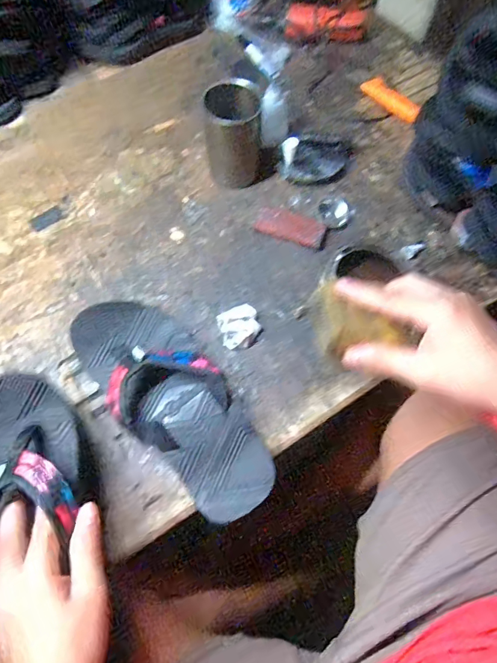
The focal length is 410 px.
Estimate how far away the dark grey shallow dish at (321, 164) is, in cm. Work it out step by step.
Edge pixels: (281, 154), (353, 154)
True span ≈ 10.1 cm
Span in the image = 353 - 281 = 72 px
Distance = focal length × true span / span in the image = 410 × 10.1 / 72 = 57.5 cm
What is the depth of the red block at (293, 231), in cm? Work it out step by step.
Edge pixels: (256, 216), (324, 237)
True span ≈ 9.4 cm
Span in the image = √((324 - 256)² + (237 - 216)²) = 71 px
Distance = focal length × true span / span in the image = 410 × 9.4 / 71 = 54.3 cm
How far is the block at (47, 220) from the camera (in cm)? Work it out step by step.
Edge pixels: (31, 228), (63, 210)
True span ≈ 5.1 cm
Span in the image = √((63 - 31)² + (228 - 210)²) = 37 px
Distance = focal length × true span / span in the image = 410 × 5.1 / 37 = 56.5 cm
